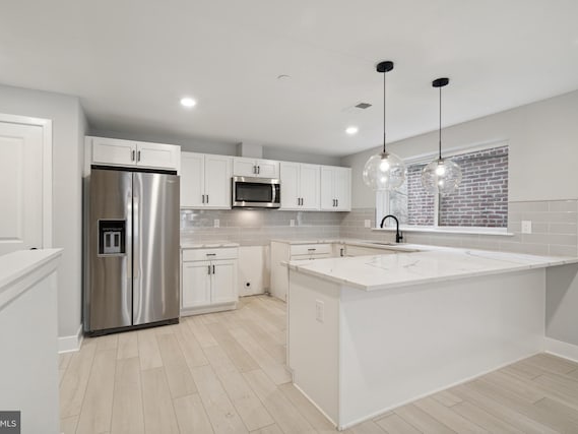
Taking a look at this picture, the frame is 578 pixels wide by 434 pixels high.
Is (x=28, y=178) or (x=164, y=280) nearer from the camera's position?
(x=28, y=178)

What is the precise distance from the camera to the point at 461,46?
2.00 m

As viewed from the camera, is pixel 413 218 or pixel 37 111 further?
pixel 413 218

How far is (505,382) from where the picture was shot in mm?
2303

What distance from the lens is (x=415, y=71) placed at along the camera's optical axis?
7.66ft

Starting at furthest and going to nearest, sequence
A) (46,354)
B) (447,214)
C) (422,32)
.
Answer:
(447,214) → (422,32) → (46,354)

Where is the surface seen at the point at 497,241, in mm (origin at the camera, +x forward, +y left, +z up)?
(3254, -2214, -259)

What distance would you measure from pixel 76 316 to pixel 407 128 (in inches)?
166

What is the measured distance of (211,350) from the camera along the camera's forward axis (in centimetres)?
271

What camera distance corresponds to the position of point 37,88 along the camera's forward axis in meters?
2.50

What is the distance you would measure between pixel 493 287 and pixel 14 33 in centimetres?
382

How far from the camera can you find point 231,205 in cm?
426

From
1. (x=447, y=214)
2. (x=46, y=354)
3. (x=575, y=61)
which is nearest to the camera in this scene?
(x=46, y=354)

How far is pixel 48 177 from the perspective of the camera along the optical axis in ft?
8.32

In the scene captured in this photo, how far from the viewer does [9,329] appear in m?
0.98

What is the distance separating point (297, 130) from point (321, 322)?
2.70m

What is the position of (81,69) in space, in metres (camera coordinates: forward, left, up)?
(2.20, 1.60, 1.14)

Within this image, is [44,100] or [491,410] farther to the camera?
[44,100]

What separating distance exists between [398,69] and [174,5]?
64.2 inches

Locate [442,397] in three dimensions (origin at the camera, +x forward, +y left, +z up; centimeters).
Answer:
(208, -105, -124)

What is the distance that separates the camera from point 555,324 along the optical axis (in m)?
2.83

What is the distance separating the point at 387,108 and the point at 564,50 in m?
1.32

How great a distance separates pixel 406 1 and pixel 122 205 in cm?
296
